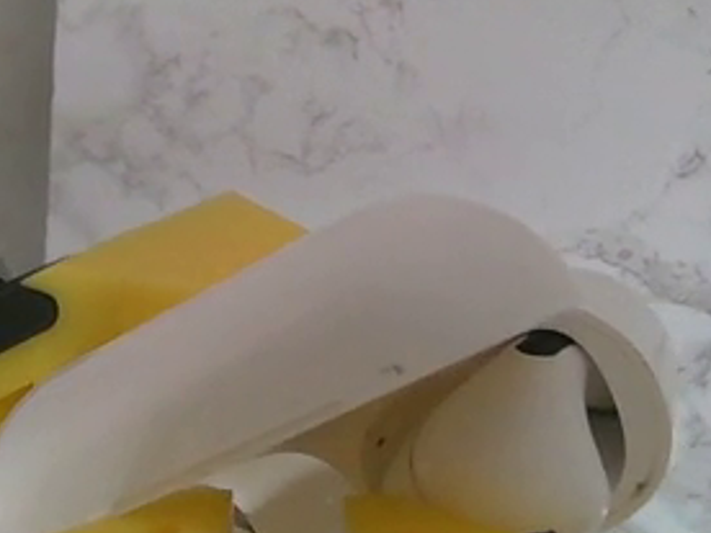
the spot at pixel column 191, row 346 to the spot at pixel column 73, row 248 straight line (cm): 62.9
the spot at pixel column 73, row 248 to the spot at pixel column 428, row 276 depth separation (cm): 60.9
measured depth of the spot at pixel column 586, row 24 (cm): 40.8
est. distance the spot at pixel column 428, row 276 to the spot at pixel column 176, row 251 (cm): 4.1
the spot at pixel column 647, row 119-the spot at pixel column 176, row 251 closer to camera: spot at pixel column 176, row 251
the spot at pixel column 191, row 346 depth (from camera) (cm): 8.2
